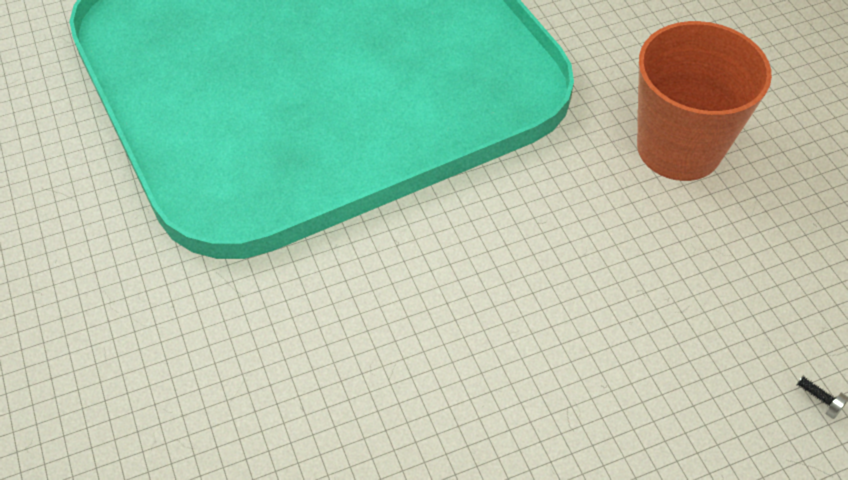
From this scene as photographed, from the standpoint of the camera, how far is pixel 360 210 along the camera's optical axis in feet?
2.15

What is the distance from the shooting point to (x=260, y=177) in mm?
673

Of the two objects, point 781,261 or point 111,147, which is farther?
point 111,147

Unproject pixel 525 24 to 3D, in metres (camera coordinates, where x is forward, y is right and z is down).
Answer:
(0.756, 0.075, -0.160)

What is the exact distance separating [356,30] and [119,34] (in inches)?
6.87

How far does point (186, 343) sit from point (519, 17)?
0.35 metres

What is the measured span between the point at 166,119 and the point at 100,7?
13.1 cm

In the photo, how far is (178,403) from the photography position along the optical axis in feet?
1.90

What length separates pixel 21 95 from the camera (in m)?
0.72

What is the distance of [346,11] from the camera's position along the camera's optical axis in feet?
2.52

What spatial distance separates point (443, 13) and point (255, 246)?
0.819 ft

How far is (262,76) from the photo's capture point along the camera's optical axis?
72.7 centimetres

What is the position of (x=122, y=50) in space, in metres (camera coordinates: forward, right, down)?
(0.742, -0.219, -0.138)

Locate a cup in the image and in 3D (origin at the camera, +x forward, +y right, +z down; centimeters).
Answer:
(699, 82), at (68.1, 18.4, -10.5)

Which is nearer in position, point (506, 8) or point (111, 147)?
point (111, 147)

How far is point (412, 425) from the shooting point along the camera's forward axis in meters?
0.57

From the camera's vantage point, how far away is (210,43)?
0.75 metres

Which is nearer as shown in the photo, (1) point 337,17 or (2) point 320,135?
(2) point 320,135
